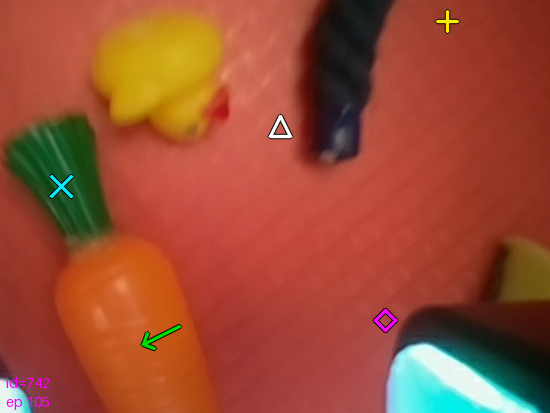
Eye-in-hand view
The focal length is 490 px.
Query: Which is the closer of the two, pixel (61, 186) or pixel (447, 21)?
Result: Pixel (61, 186).
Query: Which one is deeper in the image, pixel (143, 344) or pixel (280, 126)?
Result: Pixel (280, 126).
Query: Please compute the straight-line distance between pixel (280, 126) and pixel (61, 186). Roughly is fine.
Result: 6 cm.
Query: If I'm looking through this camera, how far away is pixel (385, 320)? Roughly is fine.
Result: 15 cm.
